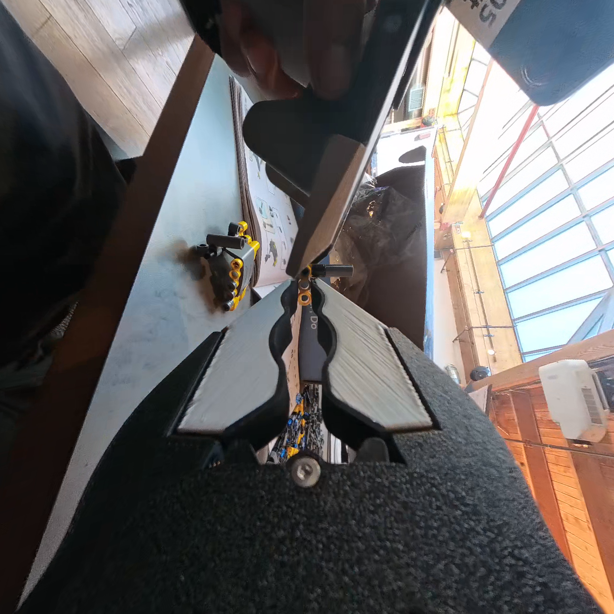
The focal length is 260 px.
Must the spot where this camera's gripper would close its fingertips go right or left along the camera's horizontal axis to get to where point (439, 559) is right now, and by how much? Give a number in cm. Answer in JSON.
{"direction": "right", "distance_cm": 2.1}

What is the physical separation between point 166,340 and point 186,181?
0.10 metres

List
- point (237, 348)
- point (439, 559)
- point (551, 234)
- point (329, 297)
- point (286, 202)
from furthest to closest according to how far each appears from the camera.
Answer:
point (551, 234) > point (286, 202) > point (329, 297) > point (237, 348) > point (439, 559)

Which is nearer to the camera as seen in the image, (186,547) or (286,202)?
(186,547)

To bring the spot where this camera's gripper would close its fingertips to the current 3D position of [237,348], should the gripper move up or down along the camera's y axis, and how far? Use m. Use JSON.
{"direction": "down", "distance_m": 0.028}

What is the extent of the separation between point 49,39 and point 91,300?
1071 mm

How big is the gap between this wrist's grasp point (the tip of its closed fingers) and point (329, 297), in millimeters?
39

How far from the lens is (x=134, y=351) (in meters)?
0.13

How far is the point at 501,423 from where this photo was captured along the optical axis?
4568 mm

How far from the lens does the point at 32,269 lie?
24.2 centimetres

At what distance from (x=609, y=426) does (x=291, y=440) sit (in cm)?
426.6

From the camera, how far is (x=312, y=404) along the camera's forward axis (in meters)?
0.45

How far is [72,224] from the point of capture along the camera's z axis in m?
0.24

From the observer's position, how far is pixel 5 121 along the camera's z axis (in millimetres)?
160

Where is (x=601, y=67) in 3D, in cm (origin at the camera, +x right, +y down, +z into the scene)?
(12.7, -10.3, 11.1)

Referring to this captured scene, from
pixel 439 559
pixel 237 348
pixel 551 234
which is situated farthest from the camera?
pixel 551 234

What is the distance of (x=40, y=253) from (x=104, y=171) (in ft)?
0.33

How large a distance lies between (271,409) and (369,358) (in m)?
0.04

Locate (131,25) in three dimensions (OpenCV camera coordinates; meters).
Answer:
(-0.625, -1.003, 0.916)

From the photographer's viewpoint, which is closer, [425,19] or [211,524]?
[211,524]

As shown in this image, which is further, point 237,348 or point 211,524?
point 237,348

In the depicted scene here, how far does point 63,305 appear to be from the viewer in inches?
12.60

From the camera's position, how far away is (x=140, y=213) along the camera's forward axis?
148mm

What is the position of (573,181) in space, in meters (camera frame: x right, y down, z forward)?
(4.753, -2.236, 4.588)

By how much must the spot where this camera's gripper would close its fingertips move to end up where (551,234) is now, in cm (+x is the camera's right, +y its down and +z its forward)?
(466.7, -136.4, 477.1)

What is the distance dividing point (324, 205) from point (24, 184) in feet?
0.74

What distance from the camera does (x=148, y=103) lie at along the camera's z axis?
98.7cm
